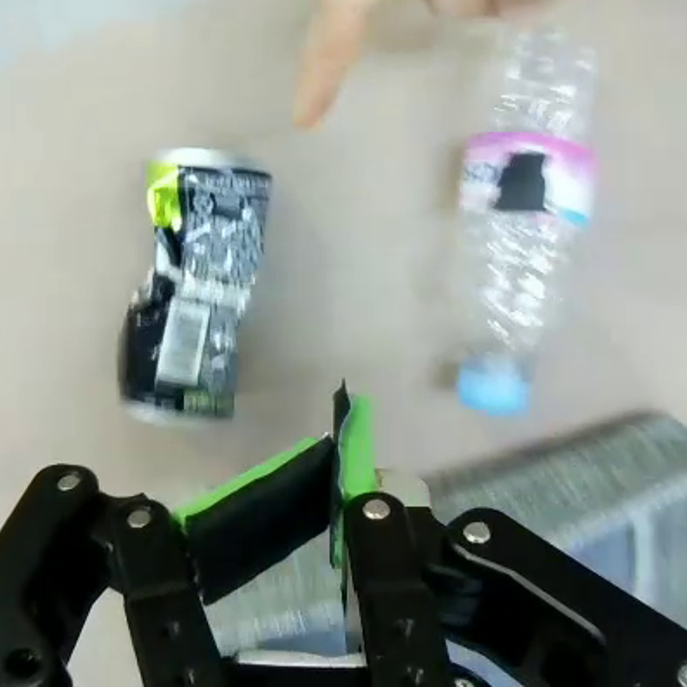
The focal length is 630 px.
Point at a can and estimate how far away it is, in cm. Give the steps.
Pixel: (207, 193)
Endpoints: (175, 421), (213, 152)
Size in the image = sqrt((213 - 175)**2 + (421 - 152)**2) = 272 px
Actual size ~ 10.7 cm
Distance from the camera = focal length * actual size / size in the image = 630 * 10.7 / 272 = 24.8 cm
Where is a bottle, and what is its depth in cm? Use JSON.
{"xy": [526, 188], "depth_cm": 23.7}
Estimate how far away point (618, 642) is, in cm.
7.4
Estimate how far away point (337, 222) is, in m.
0.29
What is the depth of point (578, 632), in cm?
7.9
